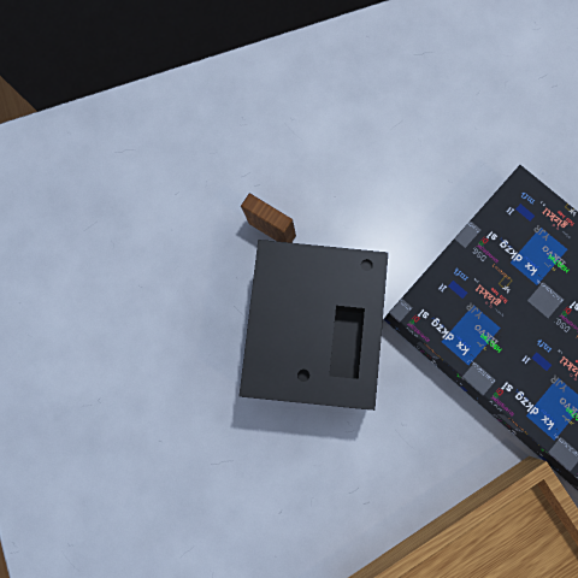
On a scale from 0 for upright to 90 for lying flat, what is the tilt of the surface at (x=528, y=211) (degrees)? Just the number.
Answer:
90
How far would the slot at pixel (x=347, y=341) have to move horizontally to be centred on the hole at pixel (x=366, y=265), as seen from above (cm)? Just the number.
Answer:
6
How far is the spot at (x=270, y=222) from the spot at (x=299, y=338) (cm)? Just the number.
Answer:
10
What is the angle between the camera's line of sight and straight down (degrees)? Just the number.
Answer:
10
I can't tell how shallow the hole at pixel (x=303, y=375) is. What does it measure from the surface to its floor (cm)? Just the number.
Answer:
1
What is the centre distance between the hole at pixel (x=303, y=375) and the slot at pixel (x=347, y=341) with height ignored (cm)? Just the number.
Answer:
4
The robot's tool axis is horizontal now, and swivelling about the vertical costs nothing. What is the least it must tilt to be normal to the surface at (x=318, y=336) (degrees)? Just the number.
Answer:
90
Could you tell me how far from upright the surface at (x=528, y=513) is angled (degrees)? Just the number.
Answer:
90
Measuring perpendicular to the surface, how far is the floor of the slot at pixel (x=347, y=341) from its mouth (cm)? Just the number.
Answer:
3
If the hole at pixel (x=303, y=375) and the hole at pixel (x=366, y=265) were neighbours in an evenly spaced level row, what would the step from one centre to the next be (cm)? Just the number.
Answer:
9
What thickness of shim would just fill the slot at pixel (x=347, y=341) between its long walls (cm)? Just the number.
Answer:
2
